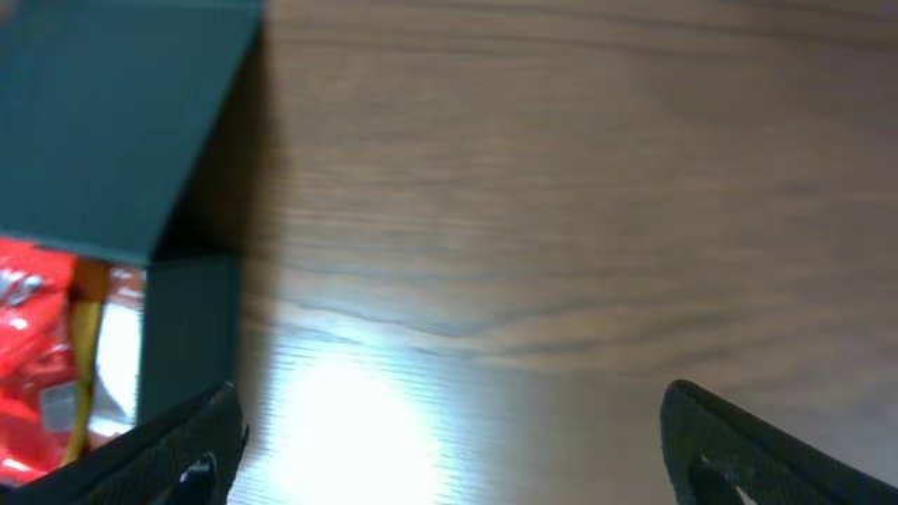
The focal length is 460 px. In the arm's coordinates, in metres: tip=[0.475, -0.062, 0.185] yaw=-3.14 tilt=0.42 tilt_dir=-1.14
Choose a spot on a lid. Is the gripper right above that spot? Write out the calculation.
Lid: at (119, 69)
Where the gripper would land: (503, 290)
Gap right in the image ≈ -0.238 m
Gap up in the image ≈ 0.137 m
Image right, in the arm's axes = (cos(yaw), sin(yaw)) = (cos(-3.14), sin(-3.14)) = (-1.000, -0.002)
Image up, in the arm's axes = (-sin(yaw), cos(yaw)) = (0.002, -1.000)
Move = gap right × image right + gap up × image up = -0.238 × (-1.000, -0.002) + 0.137 × (0.002, -1.000) = (0.238, -0.137) m
Target = tip + move = (0.475, -0.062) + (0.238, -0.137) = (0.713, -0.199) m
Length of the move = √(0.238² + (-0.137)²) = 0.275 m
Lined up (within 0.02 m)? 0.275 ≥ 0.02, so no
